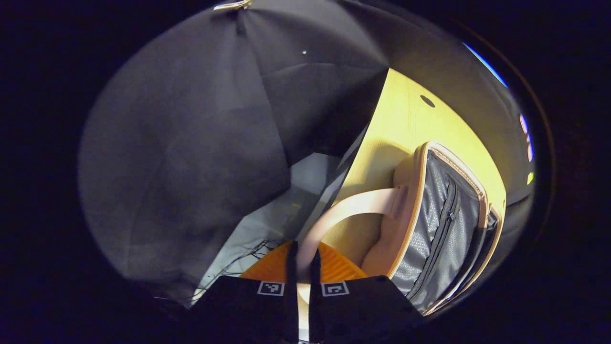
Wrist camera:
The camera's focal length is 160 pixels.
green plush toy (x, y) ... not found
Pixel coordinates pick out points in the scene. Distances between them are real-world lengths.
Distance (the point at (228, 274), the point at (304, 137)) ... 97.4cm
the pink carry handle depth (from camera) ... 12.1cm
